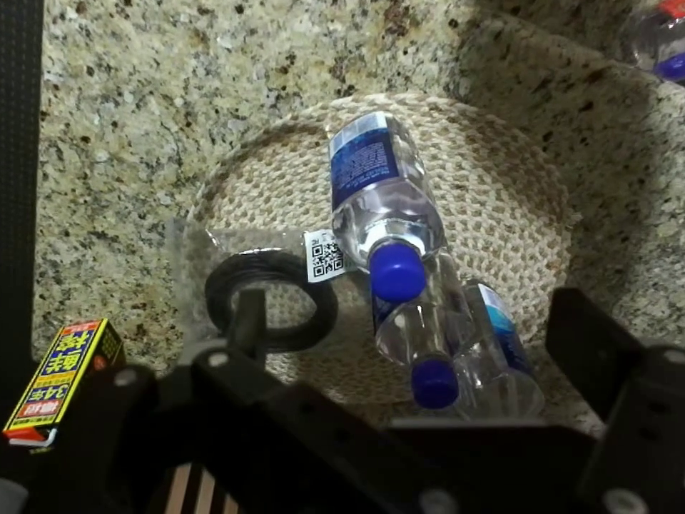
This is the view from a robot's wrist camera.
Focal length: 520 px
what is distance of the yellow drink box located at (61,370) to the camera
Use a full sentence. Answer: Relative to the camera, the yellow drink box located at (61,370) sits at a depth of 19.0 inches.
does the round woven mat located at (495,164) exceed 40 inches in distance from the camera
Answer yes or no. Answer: no
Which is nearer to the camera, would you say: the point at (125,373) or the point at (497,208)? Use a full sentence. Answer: Comparing the point at (125,373) and the point at (497,208), the smaller distance from the camera belongs to the point at (125,373).
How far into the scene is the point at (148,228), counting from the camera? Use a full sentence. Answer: The range from the camera to the point at (148,228) is 18.4 inches.
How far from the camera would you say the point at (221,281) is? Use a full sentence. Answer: From the viewpoint of this photo, the point at (221,281) is 19.0 inches away.
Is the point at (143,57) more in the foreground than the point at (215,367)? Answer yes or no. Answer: no
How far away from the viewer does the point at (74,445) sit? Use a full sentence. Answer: From the lens, the point at (74,445) is about 3.4 inches away.
